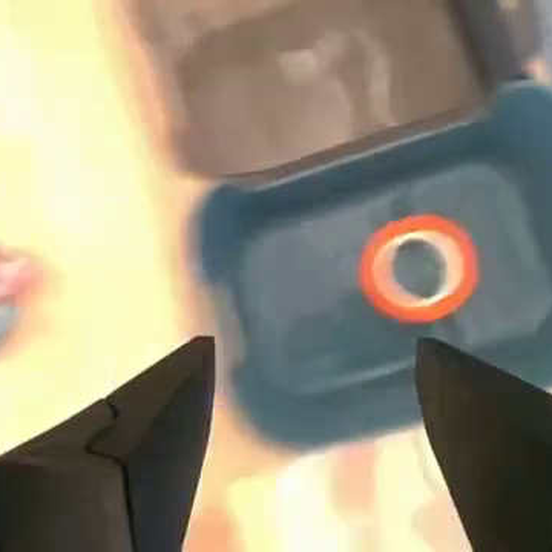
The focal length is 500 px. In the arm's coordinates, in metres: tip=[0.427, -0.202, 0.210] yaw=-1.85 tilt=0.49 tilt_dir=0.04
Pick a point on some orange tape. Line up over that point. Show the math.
Orange tape: at (414, 308)
Spot straight below the gripper: (346, 337)
Error right in the picture ≈ 0.042 m
Error up in the picture ≈ 0.018 m
Picture right, in the arm's axes = (cos(yaw), sin(yaw)) = (cos(-1.85), sin(-1.85)) = (-0.276, -0.961)
Picture up, in the arm's axes = (-sin(yaw), cos(yaw)) = (0.961, -0.276)
Move = error right * picture right + error up * picture up = 0.042 * (-0.276, -0.961) + 0.018 * (0.961, -0.276) = (0.006, -0.045) m
Goal = tip + move = (0.427, -0.202) + (0.006, -0.045) = (0.433, -0.247) m
Length of the move = sqrt(0.006^2 + (-0.045)^2) = 0.045 m
Lined up to begin with (within 0.02 m)? 0.045 >= 0.02, so no
